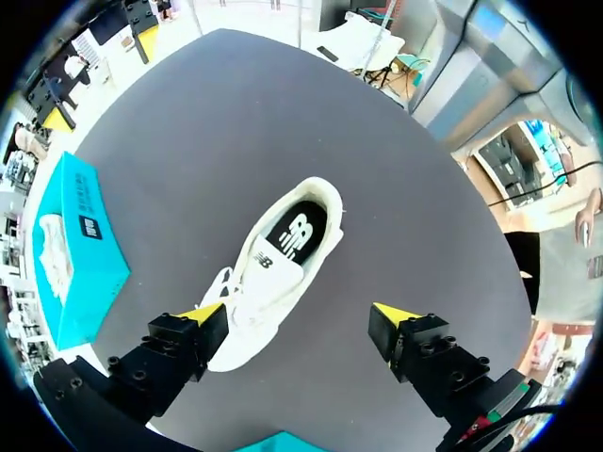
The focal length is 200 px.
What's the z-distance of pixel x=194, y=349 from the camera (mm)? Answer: Estimated at 61mm.
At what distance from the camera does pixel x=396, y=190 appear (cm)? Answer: About 30.8cm from the camera.
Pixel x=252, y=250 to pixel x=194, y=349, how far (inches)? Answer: 5.1in or so.
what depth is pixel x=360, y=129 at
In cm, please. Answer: Maybe 32.8cm.
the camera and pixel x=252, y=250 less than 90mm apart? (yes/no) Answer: No
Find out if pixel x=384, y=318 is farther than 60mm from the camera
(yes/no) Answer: Yes
